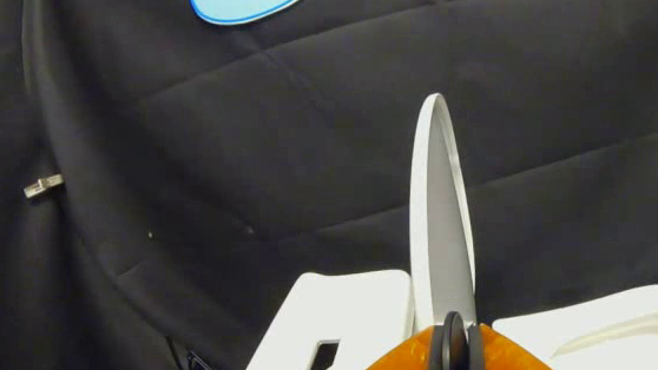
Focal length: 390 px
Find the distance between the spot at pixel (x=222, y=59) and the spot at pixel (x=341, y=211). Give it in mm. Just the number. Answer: 401
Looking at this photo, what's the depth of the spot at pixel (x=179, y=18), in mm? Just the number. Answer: 661
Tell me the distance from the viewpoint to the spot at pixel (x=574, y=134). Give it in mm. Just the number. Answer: 607
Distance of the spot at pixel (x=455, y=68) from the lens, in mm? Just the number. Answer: 612
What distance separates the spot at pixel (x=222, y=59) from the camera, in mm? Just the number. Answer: 676
